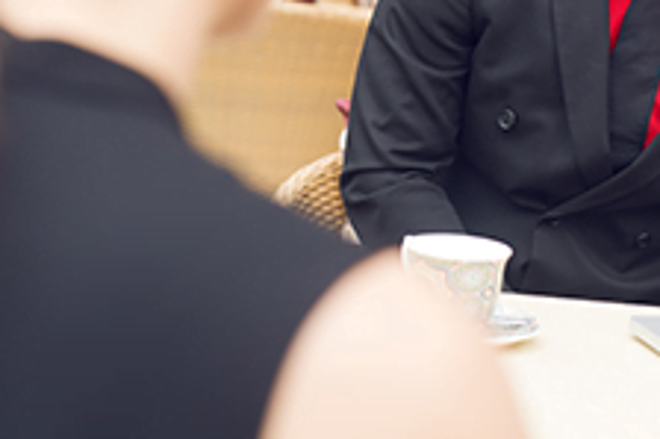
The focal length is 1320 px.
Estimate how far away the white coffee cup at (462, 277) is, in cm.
115.8
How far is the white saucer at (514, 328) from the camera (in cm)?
119.2
